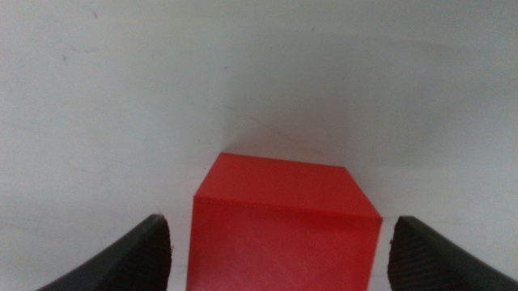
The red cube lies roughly 2 cm from the fingertips.
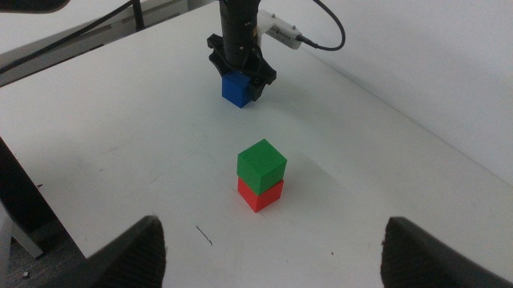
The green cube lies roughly 38 cm from the fingertips.
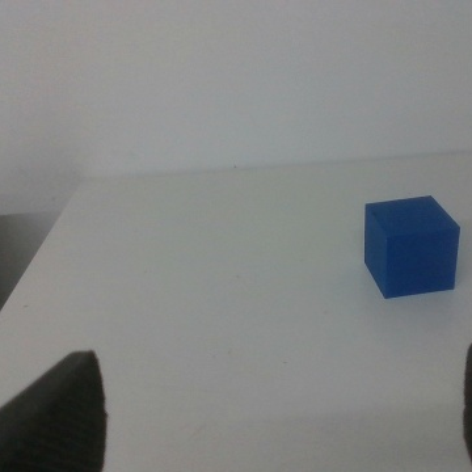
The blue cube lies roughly 29 cm from the fingertips.
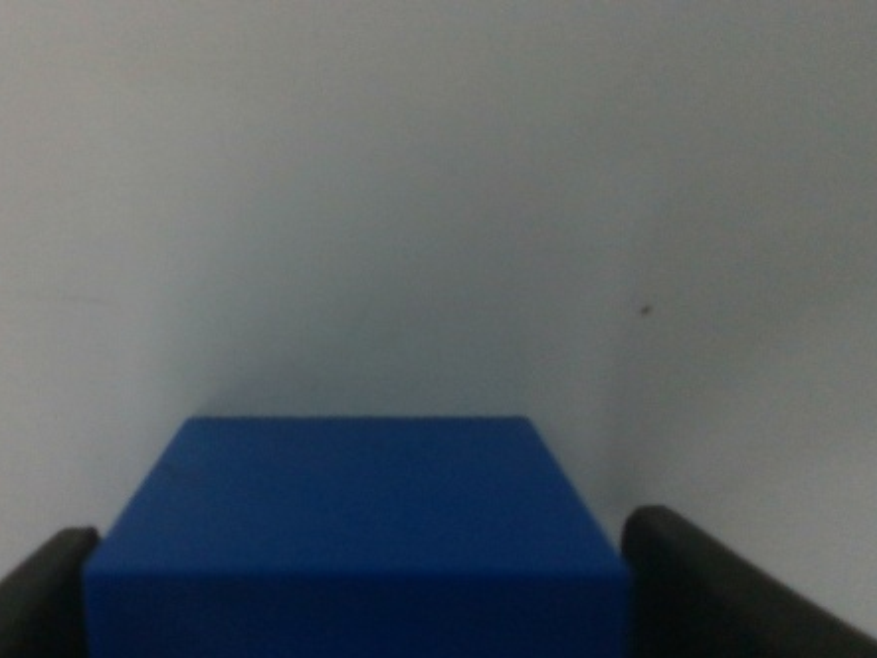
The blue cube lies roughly 3 cm from the fingertips.
